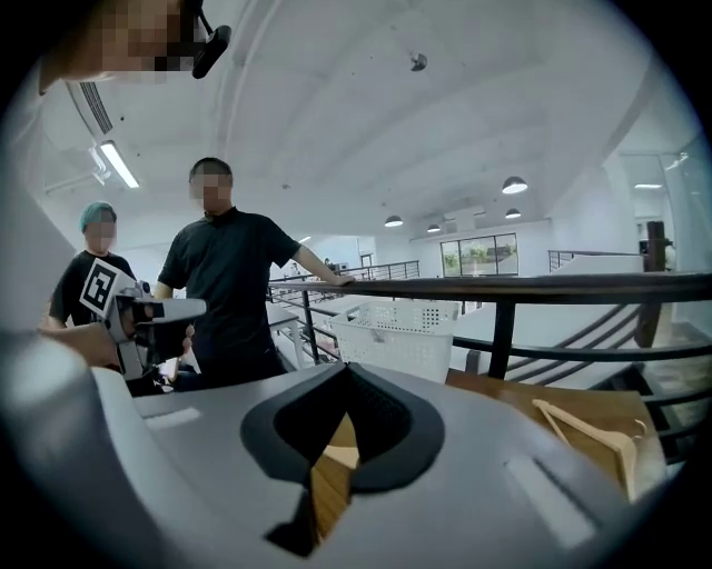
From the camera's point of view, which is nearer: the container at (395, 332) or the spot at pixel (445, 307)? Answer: the container at (395, 332)
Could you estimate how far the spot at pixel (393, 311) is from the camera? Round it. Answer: approx. 0.6 m
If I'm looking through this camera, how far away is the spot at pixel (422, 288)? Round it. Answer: approx. 0.6 m
